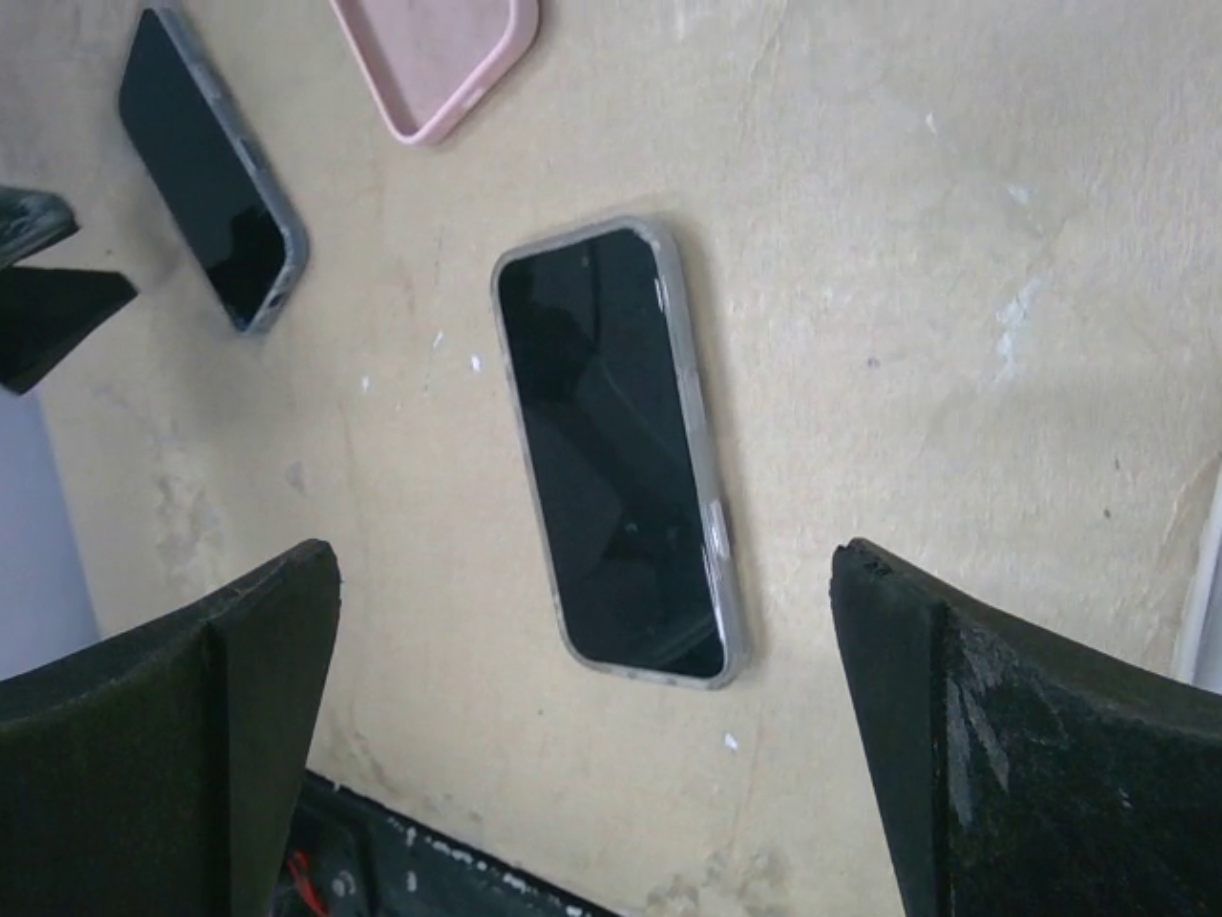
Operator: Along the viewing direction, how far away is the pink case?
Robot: Approximately 11.3 inches.
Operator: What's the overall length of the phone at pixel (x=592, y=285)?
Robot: Somewhere around 5.9 inches.
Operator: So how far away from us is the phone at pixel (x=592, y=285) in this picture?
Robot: Roughly 10.2 inches from the viewpoint.
